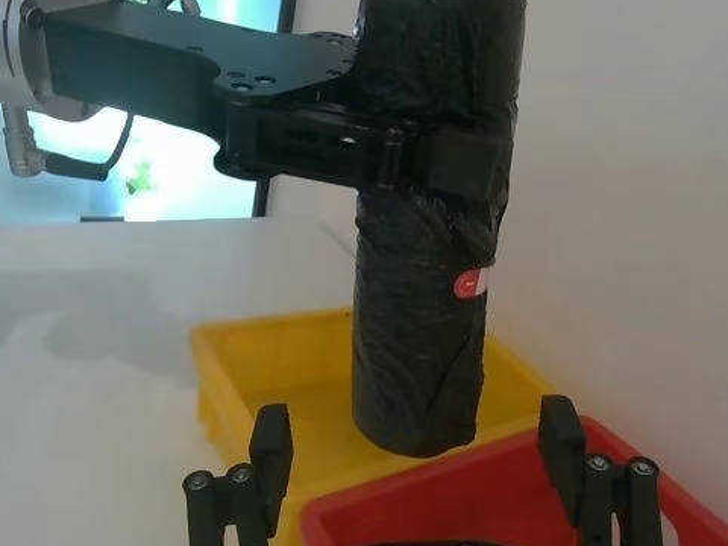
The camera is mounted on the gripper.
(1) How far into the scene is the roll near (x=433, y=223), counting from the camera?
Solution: About 0.172 metres from the camera.
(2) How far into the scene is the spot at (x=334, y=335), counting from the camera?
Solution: About 0.518 metres from the camera.
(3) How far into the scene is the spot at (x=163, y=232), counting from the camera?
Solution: About 0.707 metres from the camera.
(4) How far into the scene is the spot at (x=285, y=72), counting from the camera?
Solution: About 0.172 metres from the camera.
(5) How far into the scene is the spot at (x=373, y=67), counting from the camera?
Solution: About 0.164 metres from the camera.
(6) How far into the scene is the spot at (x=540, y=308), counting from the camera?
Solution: About 0.527 metres from the camera.
